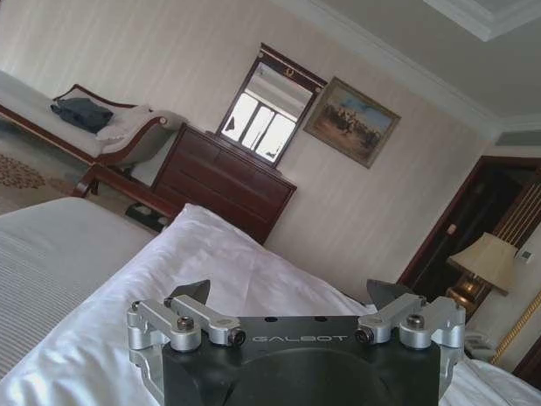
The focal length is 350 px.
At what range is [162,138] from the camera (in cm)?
320.9

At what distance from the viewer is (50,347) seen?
565 mm

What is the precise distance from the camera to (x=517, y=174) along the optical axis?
3.167 meters

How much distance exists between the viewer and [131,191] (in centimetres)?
163.5

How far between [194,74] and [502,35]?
2.557 meters

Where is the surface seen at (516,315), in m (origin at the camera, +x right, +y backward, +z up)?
(1.630, -2.256, -0.746)

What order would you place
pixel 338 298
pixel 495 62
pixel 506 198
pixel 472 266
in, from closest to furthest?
1. pixel 338 298
2. pixel 472 266
3. pixel 495 62
4. pixel 506 198

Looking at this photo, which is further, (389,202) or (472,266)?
(389,202)

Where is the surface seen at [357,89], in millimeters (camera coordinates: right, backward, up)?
(877, -3462, 1136)

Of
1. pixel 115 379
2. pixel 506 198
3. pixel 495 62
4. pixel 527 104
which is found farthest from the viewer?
pixel 506 198

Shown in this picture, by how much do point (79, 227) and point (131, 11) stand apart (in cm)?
284.4

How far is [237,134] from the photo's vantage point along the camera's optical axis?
3.451 metres

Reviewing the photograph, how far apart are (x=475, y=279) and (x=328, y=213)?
1558mm

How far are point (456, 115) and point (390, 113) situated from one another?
2.290 ft

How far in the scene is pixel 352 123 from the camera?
350.6cm

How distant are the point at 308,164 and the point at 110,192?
1.910 m

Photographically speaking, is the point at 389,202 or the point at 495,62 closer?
the point at 495,62

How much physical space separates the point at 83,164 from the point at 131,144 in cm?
87.1

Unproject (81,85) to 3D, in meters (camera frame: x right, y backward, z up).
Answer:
(-1.859, -3.385, 1.159)

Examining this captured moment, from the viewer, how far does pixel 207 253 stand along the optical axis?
1233 millimetres

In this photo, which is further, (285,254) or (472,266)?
(285,254)

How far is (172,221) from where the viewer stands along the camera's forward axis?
160.4 cm

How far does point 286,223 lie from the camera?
12.032ft
